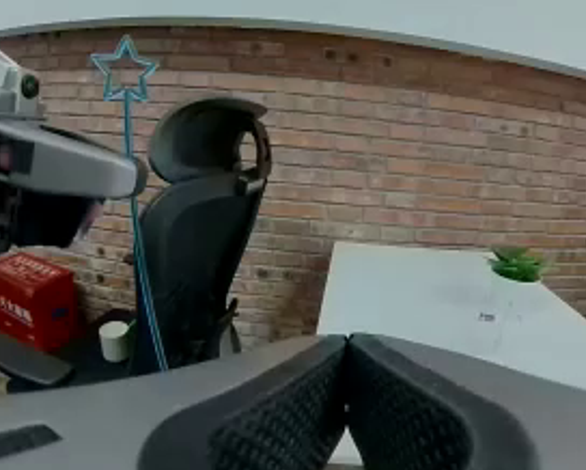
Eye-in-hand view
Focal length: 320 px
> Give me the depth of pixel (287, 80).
101.1 centimeters
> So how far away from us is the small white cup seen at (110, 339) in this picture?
89.6 centimeters
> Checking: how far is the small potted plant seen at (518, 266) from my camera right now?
58.8 centimeters
